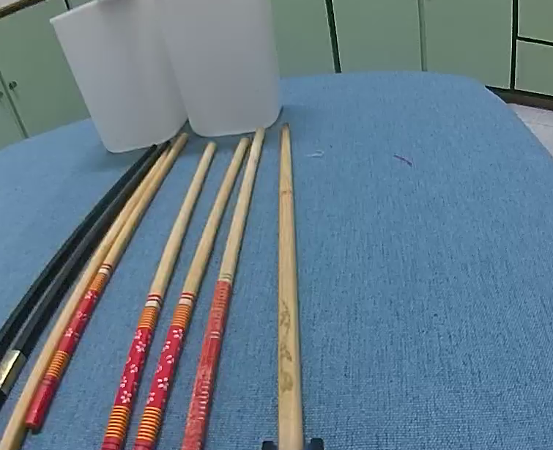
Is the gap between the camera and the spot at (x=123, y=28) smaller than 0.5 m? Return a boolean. true
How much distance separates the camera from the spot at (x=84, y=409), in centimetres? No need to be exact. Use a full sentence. The distance from the camera to the spot at (x=84, y=409) is 14 cm.
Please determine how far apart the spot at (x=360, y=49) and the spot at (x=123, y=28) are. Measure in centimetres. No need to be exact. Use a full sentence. The direct distance between the spot at (x=360, y=49) and the spot at (x=123, y=28) works out to 170 cm.
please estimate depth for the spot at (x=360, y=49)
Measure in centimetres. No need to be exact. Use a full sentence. The spot at (x=360, y=49) lies at roughly 179 cm from the camera.
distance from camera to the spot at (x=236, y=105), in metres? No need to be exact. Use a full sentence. Seen from the camera, the spot at (x=236, y=105) lies at a depth of 0.30 m.
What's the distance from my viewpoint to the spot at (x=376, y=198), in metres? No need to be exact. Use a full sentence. The camera is separated from the spot at (x=376, y=198) by 0.22 m.
